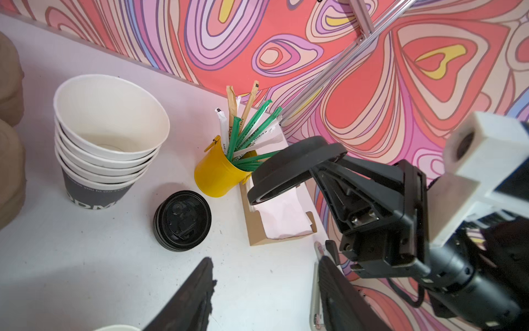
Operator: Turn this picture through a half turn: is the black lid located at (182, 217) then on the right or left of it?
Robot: Right
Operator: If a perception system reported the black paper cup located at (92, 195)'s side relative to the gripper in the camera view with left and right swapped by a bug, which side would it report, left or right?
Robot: Right
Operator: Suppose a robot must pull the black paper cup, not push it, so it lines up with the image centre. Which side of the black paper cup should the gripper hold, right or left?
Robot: Right
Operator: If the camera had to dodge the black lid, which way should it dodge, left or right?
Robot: Right
